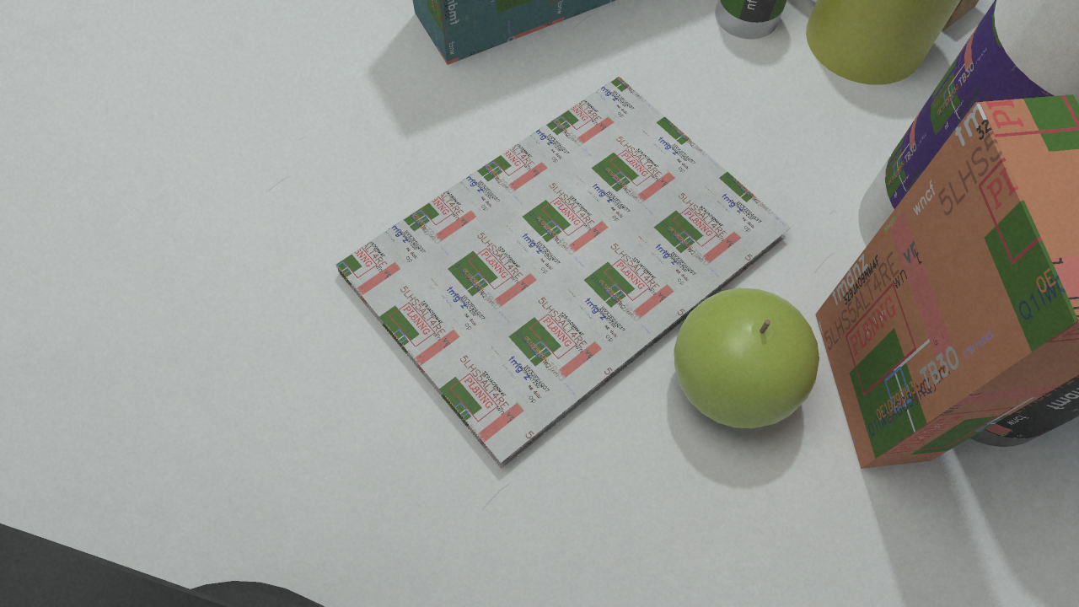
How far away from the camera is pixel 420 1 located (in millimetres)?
519

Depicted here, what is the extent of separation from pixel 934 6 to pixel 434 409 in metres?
0.371

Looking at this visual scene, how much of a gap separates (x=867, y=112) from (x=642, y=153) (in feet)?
0.513

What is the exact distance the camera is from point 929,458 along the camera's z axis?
15.96 inches

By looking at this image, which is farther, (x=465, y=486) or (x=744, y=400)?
(x=465, y=486)

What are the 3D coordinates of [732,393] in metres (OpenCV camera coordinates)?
(0.090, 0.042, 0.373)

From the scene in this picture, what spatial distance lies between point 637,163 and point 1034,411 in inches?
9.59

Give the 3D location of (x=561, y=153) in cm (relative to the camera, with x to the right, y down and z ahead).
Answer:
(1.4, -9.1, 48.2)

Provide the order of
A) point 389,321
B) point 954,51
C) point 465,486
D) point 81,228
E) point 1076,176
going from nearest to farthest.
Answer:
point 1076,176
point 465,486
point 389,321
point 81,228
point 954,51

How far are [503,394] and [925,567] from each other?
0.735ft

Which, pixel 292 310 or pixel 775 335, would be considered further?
pixel 292 310

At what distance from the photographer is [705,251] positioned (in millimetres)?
453

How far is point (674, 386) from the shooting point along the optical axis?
42.9 centimetres

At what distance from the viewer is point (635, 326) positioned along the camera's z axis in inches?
16.99

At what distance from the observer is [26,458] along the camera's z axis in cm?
40.6

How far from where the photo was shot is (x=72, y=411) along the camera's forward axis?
1.369 ft

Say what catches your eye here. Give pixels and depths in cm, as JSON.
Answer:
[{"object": "box", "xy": [964, 287], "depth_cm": 30.6}]

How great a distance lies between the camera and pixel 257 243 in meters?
0.464
